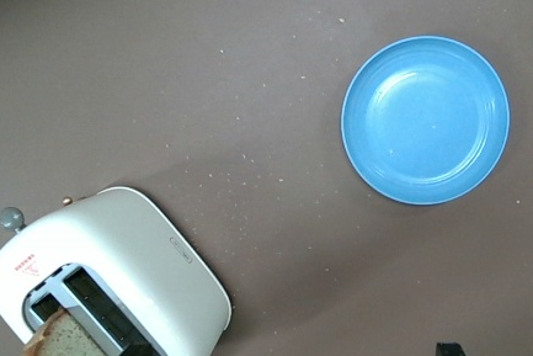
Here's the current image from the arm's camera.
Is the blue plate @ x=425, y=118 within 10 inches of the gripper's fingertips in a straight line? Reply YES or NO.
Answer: NO
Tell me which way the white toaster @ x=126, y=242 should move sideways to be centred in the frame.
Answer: right
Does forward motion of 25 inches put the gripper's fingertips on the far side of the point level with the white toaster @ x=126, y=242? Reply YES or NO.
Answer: YES
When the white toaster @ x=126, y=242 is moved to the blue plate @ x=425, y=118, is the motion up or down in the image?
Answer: up
